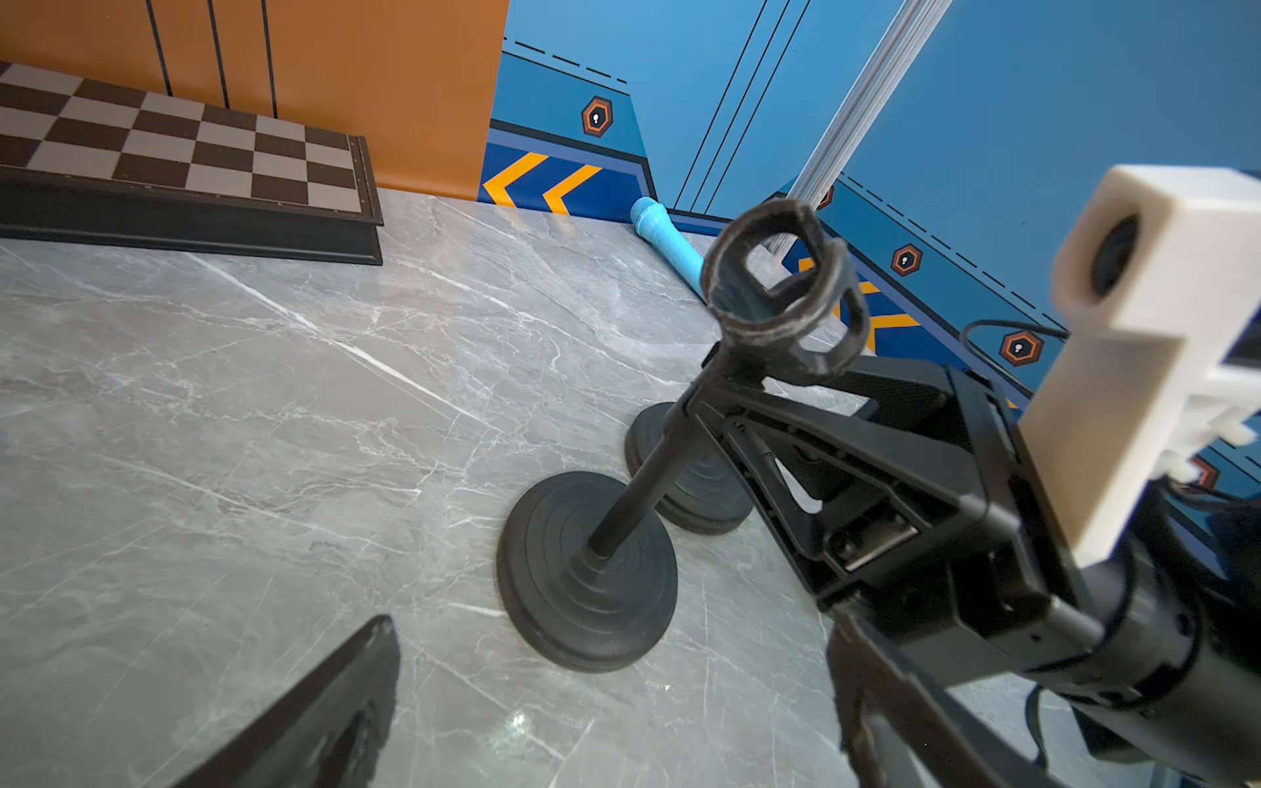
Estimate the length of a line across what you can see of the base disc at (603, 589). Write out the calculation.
Actual size: about 10.8 cm
Edge pixels: (517, 503), (656, 642)
Size in the image = sqrt((656 - 517)^2 + (642 - 503)^2) = 197 px
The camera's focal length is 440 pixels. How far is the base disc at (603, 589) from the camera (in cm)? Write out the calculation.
Depth = focal length * actual size / size in the image = 440 * 10.8 / 197 = 24.1 cm
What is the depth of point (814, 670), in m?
0.285
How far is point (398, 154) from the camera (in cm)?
49.0
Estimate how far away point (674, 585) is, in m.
0.270
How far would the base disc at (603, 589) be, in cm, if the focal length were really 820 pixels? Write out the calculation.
Depth = focal length * actual size / size in the image = 820 * 10.8 / 197 = 45.0 cm
